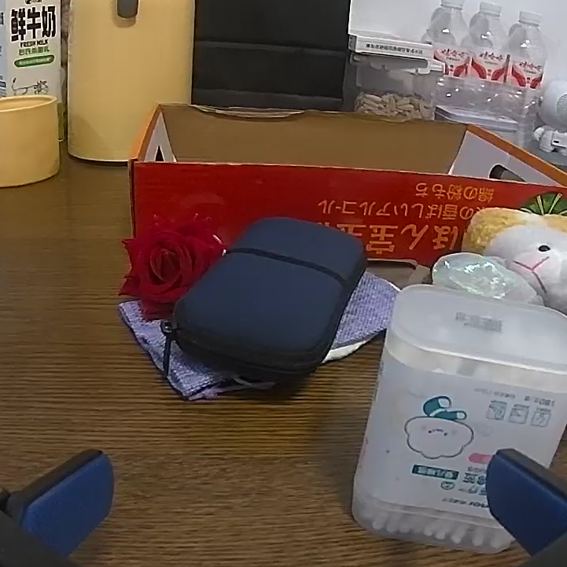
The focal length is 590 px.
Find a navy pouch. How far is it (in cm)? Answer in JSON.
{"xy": [263, 314], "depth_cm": 25.3}
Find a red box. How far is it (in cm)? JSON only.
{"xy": [406, 187], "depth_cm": 36.8}
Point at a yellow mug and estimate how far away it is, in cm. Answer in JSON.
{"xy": [13, 134], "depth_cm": 48.4}
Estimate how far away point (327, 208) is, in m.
0.367
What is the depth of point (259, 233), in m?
0.320
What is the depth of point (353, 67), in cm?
71.1
